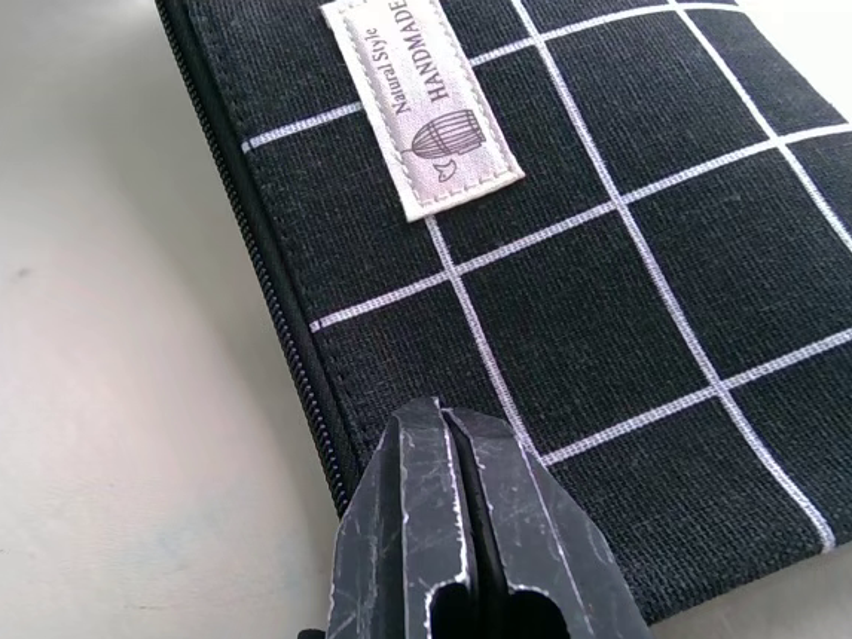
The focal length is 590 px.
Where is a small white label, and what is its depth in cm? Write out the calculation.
Pixel: (440, 133)
Opposite edges: (368, 115), (471, 73)
Span in pixels = √((471 - 368)² + (115 - 73)²) = 111 px
Real span ≈ 2.4 cm
Depth = focal length · real span / span in pixels = 590 · 2.4 / 111 = 12.8 cm
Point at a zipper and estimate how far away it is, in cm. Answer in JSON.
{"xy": [281, 323], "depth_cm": 11.6}
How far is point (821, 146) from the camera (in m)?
0.122
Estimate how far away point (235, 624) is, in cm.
11.1
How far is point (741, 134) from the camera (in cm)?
12.3
